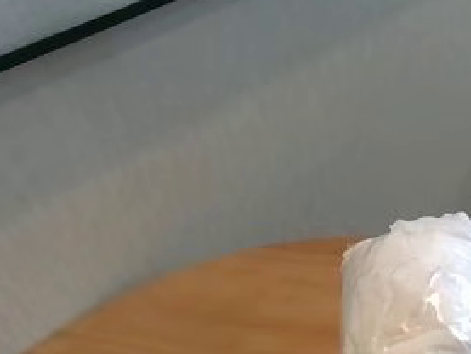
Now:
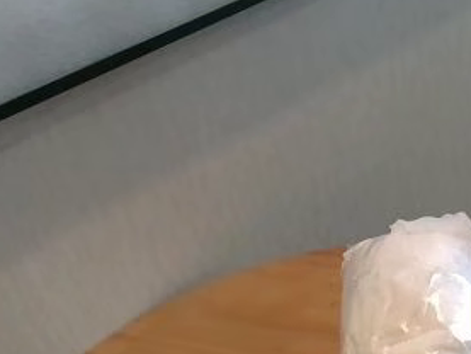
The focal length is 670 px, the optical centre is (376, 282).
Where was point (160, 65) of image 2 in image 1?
[104, 48]
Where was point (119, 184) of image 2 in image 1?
[61, 173]
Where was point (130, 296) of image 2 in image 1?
[72, 292]
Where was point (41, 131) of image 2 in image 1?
out of view
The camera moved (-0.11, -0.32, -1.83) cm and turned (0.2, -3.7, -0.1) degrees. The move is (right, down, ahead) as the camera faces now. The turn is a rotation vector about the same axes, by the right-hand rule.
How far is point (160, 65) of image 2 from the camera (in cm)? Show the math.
In image 1: (104, 48)
Lens distortion: small
Corrected for the turn = (104, 48) rotated by (-0.2, 3.7, 0.1) degrees = (154, 56)
Shift in y = 56 − 65 = -9 px, too small to triangulate
Estimated depth ≈ 65.0 cm
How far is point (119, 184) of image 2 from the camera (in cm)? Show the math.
In image 1: (61, 173)
Lens distortion: small
Corrected for the turn = (61, 173) rotated by (-0.2, 3.7, 0.1) degrees = (113, 178)
Shift in x = 113 − 119 = -6 px, too small to triangulate
Estimated depth ≈ 65.5 cm
